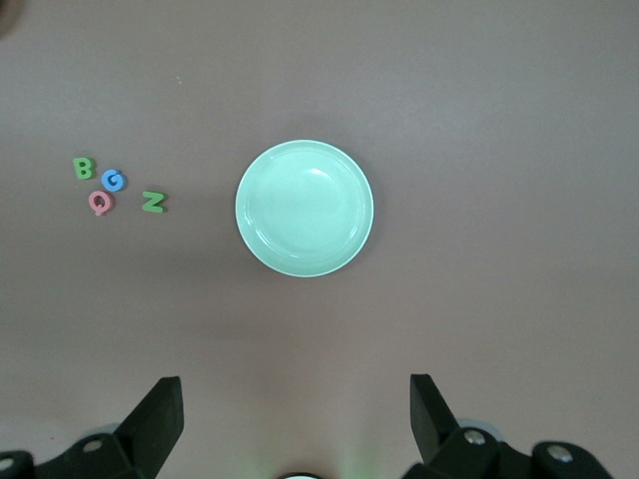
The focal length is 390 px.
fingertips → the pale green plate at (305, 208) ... 427 mm
